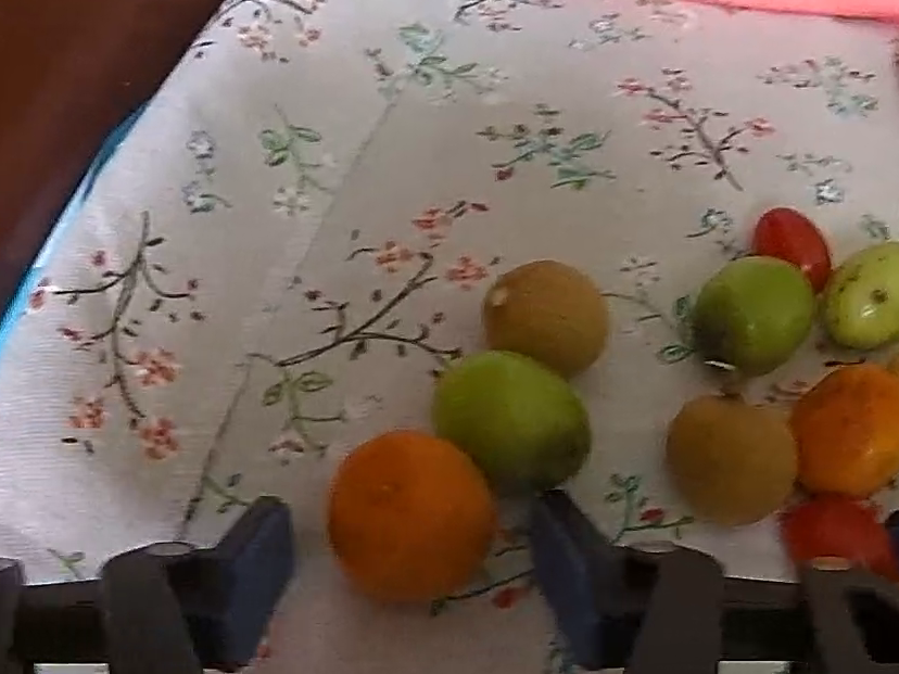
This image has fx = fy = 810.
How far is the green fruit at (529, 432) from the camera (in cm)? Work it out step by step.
Physical span ≈ 3.4 cm
Opposite edges: (454, 365), (574, 472)
Span in pixels = √((574 - 454)² + (472 - 365)²) = 161 px
Depth = focal length · physical span / span in pixels = 810 · 3.4 / 161 = 17.1 cm
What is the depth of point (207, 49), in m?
0.22
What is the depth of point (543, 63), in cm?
28.0
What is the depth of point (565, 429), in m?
0.16
